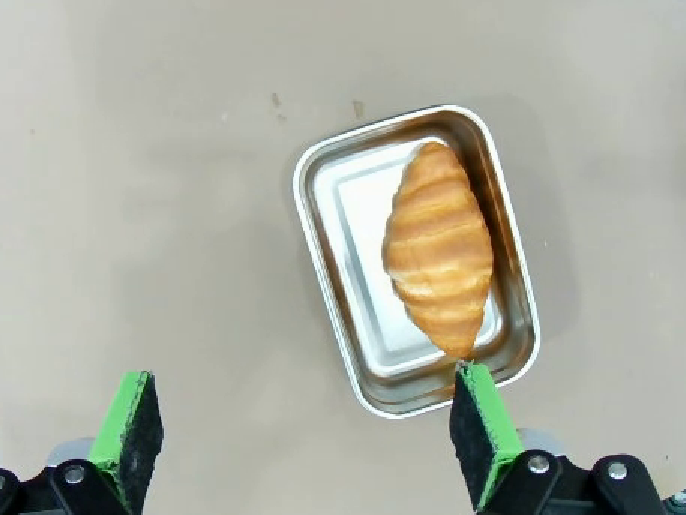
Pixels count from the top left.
Can I get the width of the bread located at (x=436, y=251), in centimeters? Roughly is fine. Roughly 7 cm
How far does the container located at (x=350, y=173) sit from the bread located at (x=436, y=251), in centimeters? Roughly is fine. Roughly 8 cm
how long the bread located at (x=436, y=251) is, in centimeters? Roughly is fine. Roughly 12 cm
